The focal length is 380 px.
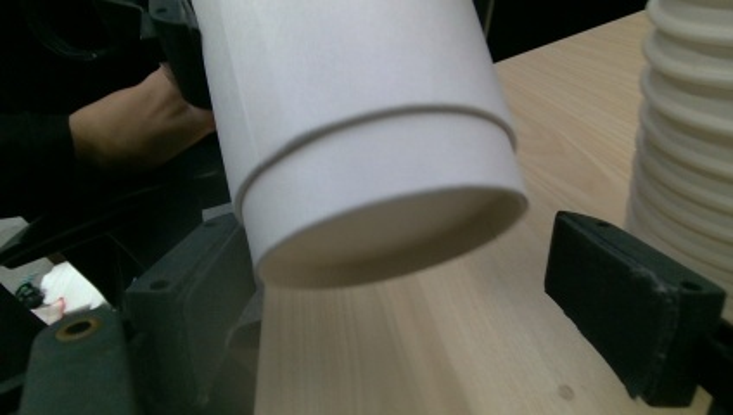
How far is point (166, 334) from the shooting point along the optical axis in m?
0.062

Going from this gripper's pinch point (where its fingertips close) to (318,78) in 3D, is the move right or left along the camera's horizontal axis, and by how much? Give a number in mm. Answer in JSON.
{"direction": "left", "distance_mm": 18}

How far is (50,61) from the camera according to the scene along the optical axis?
3.231ft

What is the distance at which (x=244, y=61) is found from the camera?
8.1cm

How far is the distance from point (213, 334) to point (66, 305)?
1729 mm

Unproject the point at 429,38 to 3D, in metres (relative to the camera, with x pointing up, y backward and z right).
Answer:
(0.035, -0.078, 0.013)

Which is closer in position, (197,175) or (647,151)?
(647,151)

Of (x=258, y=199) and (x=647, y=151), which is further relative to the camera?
(x=647, y=151)

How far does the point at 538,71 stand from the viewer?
1.421 ft

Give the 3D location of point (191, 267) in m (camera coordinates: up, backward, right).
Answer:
(-0.011, -0.069, -0.032)

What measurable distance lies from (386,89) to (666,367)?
2.80 inches

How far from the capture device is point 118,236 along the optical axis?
38.5 centimetres

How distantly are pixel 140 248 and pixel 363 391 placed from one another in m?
0.321

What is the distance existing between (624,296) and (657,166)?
0.088m

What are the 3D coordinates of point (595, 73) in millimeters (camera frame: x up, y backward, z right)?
(140, -386, 239)

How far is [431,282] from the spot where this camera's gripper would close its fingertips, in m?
0.131

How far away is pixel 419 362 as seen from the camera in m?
0.195

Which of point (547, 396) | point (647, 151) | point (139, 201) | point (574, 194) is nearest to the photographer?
point (647, 151)

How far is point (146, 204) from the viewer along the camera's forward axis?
0.376m

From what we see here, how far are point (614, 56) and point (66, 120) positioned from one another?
1.820 feet

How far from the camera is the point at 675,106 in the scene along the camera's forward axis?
0.379ft

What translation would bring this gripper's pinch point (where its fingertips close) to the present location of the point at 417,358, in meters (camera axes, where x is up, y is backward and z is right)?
(-0.071, -0.084, 0.019)

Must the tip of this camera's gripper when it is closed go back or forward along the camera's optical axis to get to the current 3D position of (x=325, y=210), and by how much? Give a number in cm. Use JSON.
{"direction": "back", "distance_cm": 4.2}

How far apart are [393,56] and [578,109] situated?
33.3 cm

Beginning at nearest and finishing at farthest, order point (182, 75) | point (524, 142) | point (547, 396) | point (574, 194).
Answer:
1. point (182, 75)
2. point (547, 396)
3. point (574, 194)
4. point (524, 142)

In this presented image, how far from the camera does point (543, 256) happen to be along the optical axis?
0.223 meters
